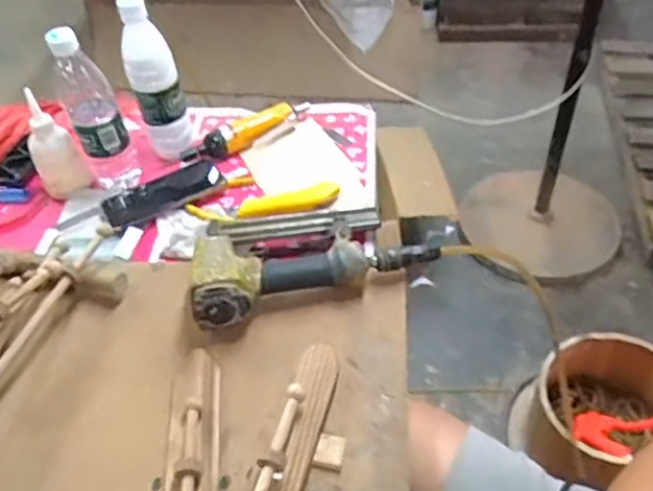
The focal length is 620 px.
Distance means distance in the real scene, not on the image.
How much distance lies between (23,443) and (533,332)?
106.6cm

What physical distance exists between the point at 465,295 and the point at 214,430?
957 millimetres

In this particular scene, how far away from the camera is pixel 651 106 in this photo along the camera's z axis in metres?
1.642

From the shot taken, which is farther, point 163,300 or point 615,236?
point 615,236

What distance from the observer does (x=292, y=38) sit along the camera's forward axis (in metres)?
1.860

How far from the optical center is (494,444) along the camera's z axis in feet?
2.039

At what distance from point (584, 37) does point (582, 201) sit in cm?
43.3

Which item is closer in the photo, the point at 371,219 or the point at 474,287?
the point at 371,219

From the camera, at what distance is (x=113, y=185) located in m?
0.840

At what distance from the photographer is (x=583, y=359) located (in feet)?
3.106

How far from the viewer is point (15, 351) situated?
25.66 inches

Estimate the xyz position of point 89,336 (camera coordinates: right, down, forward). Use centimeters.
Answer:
(-25.9, 10.0, 67.6)

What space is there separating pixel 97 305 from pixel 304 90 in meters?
1.443

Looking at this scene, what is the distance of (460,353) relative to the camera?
1352 millimetres

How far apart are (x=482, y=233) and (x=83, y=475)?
1084 millimetres

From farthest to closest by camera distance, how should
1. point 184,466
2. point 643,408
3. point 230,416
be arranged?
point 643,408, point 230,416, point 184,466

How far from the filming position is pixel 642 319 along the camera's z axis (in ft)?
4.531

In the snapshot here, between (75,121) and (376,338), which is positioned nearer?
(376,338)

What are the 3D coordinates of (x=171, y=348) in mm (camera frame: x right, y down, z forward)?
(-164, 109, 655)

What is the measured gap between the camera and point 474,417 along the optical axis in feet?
4.092

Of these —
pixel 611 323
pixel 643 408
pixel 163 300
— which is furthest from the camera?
pixel 611 323

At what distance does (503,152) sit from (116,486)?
1369 millimetres

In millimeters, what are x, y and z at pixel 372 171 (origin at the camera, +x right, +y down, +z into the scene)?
(62, -98, 823)
